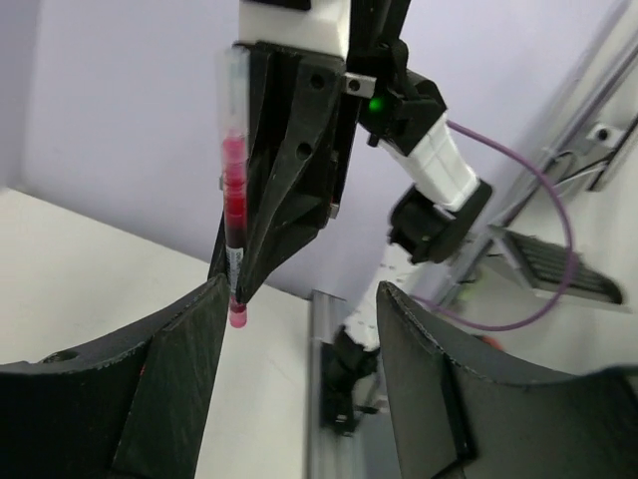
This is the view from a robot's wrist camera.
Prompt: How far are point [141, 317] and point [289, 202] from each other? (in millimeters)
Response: ~581 millimeters

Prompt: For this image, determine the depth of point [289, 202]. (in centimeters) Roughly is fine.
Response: ~21 centimeters

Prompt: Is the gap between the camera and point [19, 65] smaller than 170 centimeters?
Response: yes

